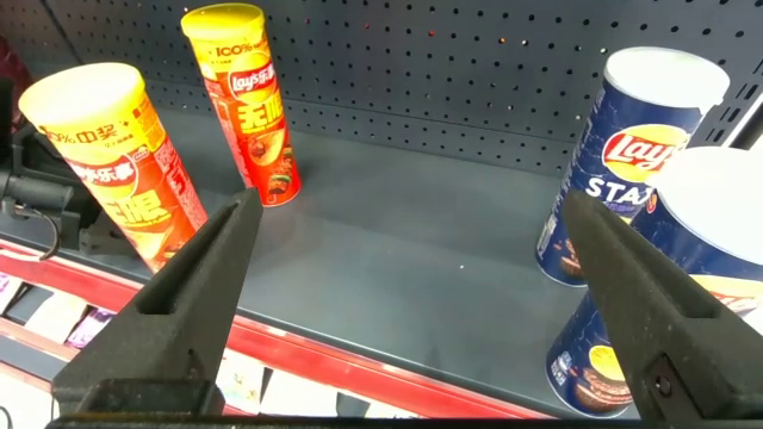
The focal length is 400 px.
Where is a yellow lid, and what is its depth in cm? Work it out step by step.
Position in the image: (227, 19)
Edge pixels: (181, 21), (264, 21)
Size in pixels = 264 − 181 = 83 px
Real size ≈ 7.1 cm
Distance = focal length × real size / size in pixels = 400 × 7.1 / 83 = 34.2 cm
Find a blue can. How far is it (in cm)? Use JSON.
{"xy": [645, 119], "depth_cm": 25.7}
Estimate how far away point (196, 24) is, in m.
0.342
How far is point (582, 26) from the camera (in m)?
0.384
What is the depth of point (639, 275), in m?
0.089
